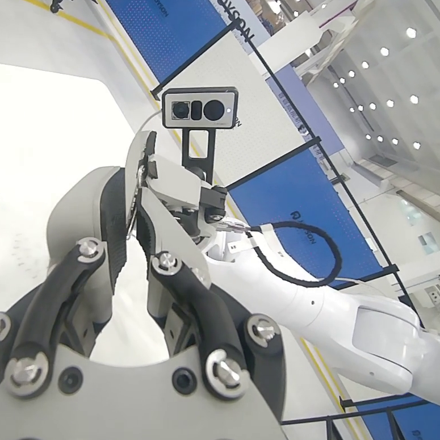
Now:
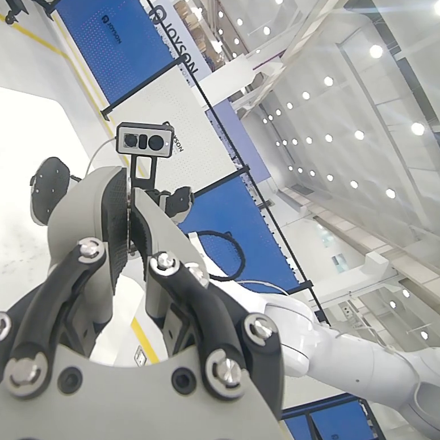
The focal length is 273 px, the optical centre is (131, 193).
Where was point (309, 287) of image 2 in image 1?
[393, 272]
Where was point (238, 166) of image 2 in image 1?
[307, 137]
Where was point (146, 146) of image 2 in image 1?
[201, 116]
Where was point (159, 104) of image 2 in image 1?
[212, 76]
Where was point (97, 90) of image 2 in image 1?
[146, 69]
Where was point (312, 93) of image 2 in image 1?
[392, 48]
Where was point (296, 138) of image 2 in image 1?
[374, 102]
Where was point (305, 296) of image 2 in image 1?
[388, 281]
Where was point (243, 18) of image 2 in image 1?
out of view
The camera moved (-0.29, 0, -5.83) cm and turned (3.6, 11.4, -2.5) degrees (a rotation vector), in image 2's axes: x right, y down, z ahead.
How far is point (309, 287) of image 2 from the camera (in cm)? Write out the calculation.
In image 1: (393, 272)
Lens distortion: too large to triangulate
Estimated depth ≈ 290.3 cm
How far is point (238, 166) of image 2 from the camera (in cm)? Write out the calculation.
In image 1: (307, 137)
Lens distortion: small
Corrected for the turn = (307, 137) rotated by (-3.6, -11.4, 2.5) degrees = (238, 165)
Parallax in y = 165 - 166 = -1 px, too small to triangulate
Estimated depth ≈ 299.5 cm
